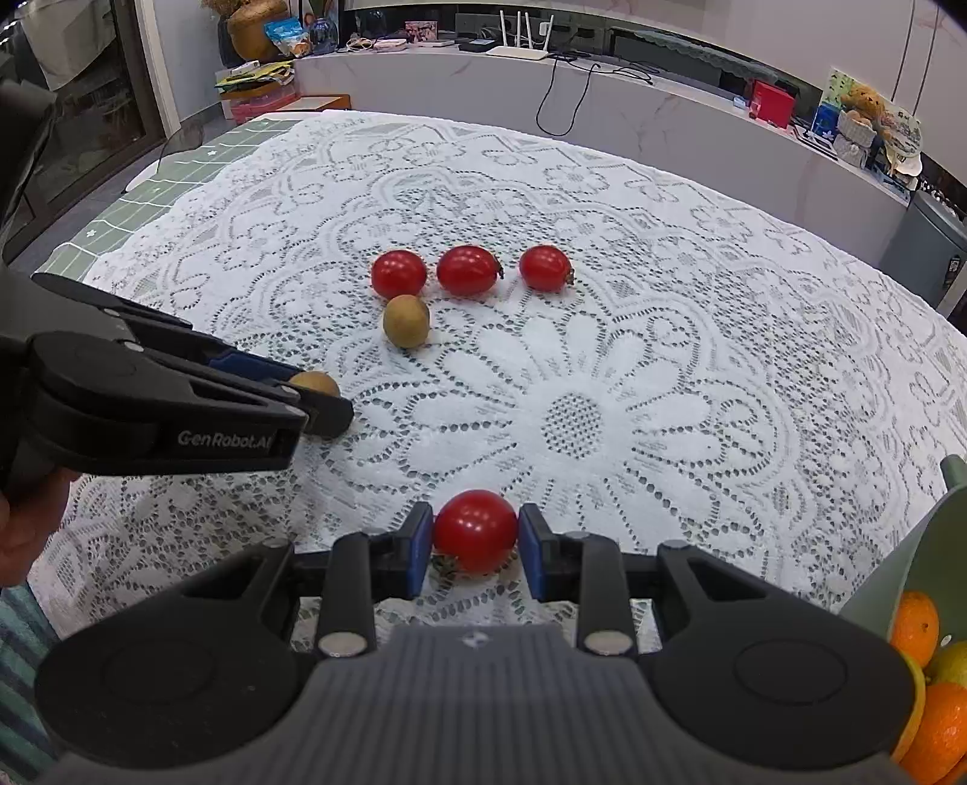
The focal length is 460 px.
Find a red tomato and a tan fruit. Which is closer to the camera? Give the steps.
Red tomato: at (475, 527), depth ≈ 14.0 cm
Tan fruit: at (408, 314), depth ≈ 22.2 cm
Depths: 14.0 < 22.2
Closer: red tomato
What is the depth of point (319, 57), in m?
1.39
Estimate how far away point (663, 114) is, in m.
1.09
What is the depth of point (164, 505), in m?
0.18
